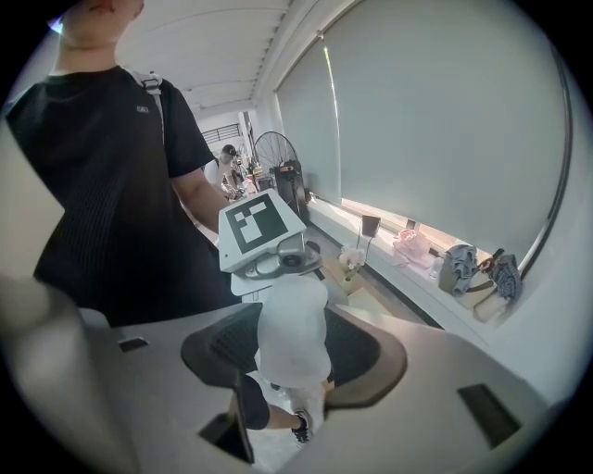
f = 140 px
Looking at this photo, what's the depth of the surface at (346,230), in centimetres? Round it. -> 145 cm
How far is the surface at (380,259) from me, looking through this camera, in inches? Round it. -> 44 in
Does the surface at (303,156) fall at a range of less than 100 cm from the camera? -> no
